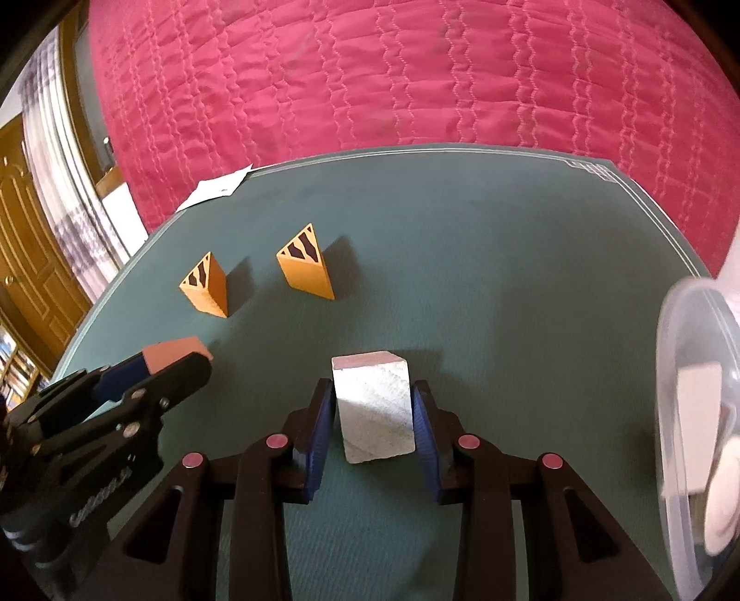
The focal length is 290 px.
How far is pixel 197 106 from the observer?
1.276 feet

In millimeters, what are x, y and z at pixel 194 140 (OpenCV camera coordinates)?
(-382, -374, 447)

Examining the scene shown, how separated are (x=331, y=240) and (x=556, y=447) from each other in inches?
8.57

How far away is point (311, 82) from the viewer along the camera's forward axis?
347mm

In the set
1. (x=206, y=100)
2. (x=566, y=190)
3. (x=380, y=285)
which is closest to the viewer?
(x=380, y=285)

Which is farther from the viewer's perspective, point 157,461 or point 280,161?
point 280,161

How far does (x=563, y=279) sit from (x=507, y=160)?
0.236 metres

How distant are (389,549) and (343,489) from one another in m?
0.034

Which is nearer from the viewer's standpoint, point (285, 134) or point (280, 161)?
point (285, 134)

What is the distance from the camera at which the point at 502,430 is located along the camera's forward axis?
0.112 meters

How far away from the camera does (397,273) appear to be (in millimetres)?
192

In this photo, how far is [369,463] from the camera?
114mm

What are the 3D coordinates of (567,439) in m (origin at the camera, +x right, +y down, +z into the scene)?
(0.091, 0.059, 0.100)

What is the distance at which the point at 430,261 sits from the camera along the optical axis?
196 millimetres

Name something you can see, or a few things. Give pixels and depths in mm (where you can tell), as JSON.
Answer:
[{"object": "brown block", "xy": [171, 352], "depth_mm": 129}, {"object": "white wedge block", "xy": [373, 407], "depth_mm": 103}, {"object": "clear plastic container", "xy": [694, 370]}]

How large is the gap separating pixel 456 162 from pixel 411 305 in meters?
0.250

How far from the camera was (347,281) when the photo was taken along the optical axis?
195mm

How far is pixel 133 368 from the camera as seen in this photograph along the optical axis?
0.119m
